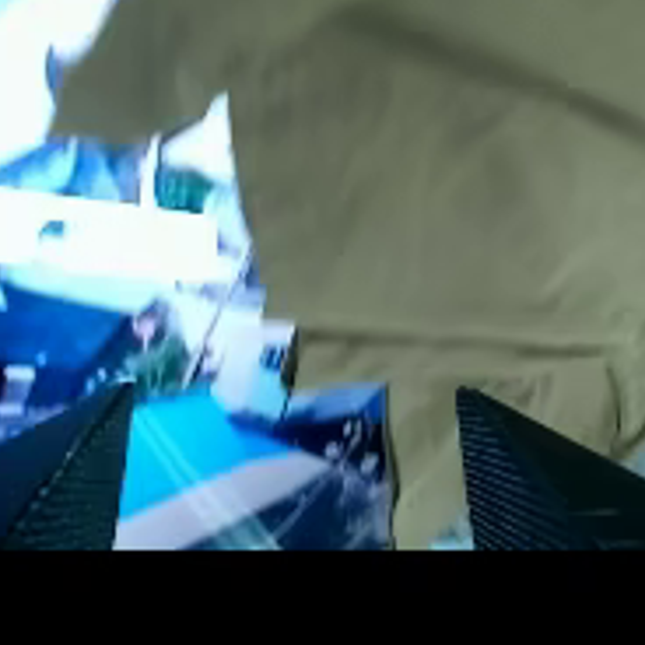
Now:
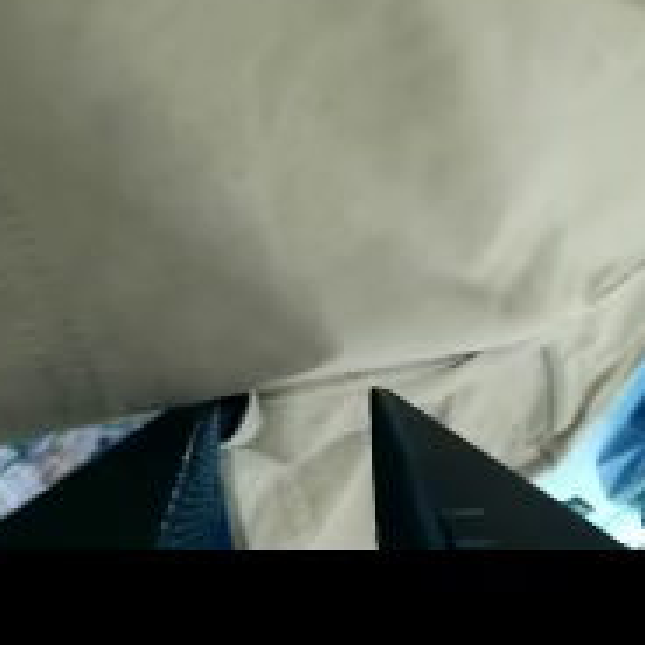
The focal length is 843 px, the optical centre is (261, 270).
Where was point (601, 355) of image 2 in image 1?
out of view
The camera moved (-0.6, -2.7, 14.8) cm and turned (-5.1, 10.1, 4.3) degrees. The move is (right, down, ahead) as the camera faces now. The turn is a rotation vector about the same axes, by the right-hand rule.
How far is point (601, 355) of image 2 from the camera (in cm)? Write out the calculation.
Same point in image 1: out of view, so can't triangulate
Estimated depth ~ 36.2 cm
